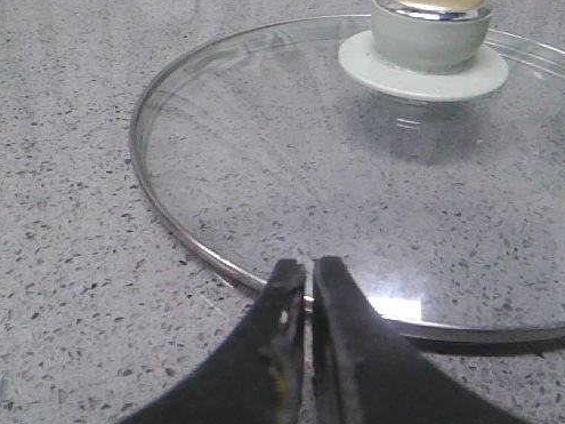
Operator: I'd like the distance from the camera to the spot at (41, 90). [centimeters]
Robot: 28.0 cm
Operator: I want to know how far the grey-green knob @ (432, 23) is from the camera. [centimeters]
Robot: 20.4 cm
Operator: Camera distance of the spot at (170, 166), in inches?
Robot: 9.1 in
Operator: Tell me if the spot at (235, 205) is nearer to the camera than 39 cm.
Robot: yes
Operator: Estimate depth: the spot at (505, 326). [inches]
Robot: 6.7 in
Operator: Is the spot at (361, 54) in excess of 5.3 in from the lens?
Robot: yes
